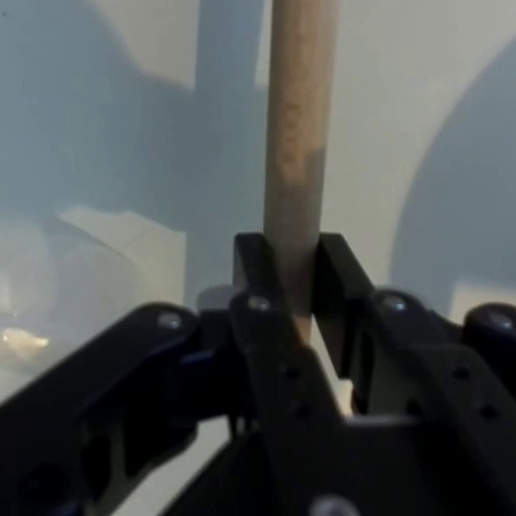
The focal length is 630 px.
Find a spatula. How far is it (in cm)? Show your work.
Position in the image: (300, 52)
Edges: (268, 115), (329, 118)
Apparent size = √((329 - 268)² + (118 - 115)²) = 61 px
Physical size ≈ 1.4 cm
Distance from the camera = focal length × physical size / apparent size = 630 × 1.4 / 61 = 14.5 cm
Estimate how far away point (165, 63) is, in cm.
18.7
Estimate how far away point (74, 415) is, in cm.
9.4
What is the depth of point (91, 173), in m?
0.201
